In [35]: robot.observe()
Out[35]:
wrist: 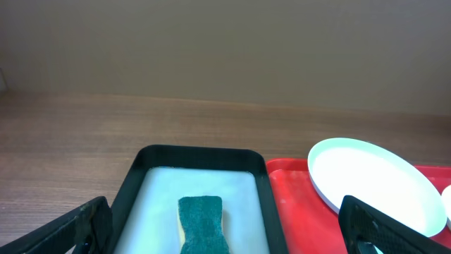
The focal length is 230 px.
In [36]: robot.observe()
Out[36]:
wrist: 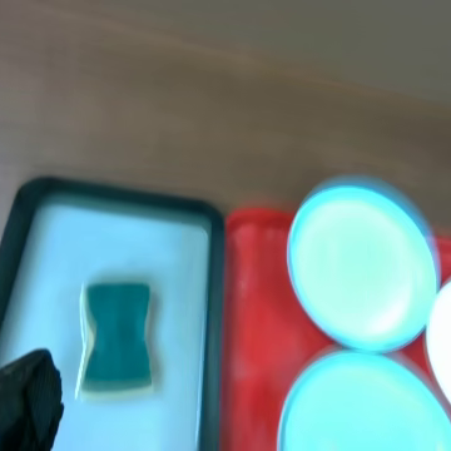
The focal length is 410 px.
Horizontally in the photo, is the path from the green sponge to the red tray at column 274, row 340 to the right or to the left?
right

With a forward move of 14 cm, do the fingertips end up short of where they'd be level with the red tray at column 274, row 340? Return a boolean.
true

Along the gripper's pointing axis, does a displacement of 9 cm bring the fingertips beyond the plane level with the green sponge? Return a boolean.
false

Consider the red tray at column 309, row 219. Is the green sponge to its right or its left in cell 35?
left

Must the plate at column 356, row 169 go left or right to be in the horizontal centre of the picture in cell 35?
left

